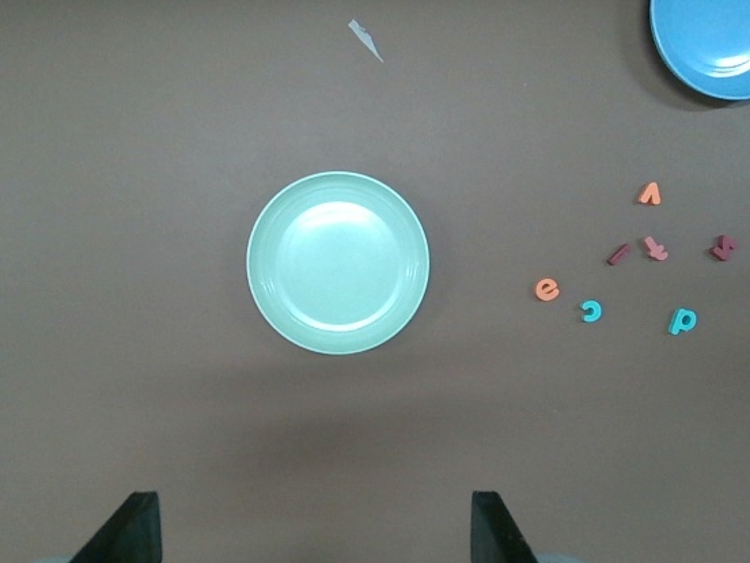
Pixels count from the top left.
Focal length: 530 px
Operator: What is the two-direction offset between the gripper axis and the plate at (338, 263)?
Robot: left by 4 millimetres / up by 70 millimetres
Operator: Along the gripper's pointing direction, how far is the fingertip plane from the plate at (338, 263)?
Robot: 433 millimetres
